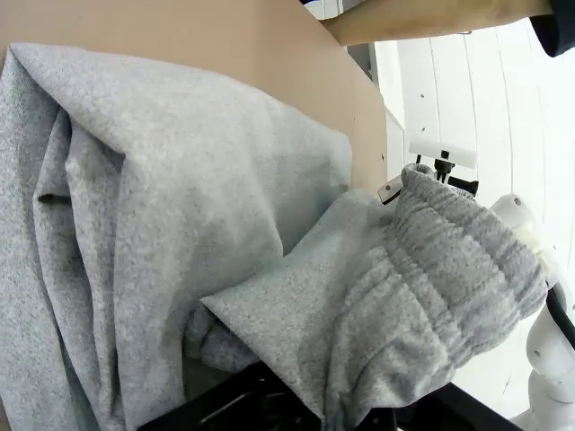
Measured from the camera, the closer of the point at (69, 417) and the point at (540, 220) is the point at (69, 417).
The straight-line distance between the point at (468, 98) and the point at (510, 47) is 0.39 m.
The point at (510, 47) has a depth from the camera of 1.17 m.
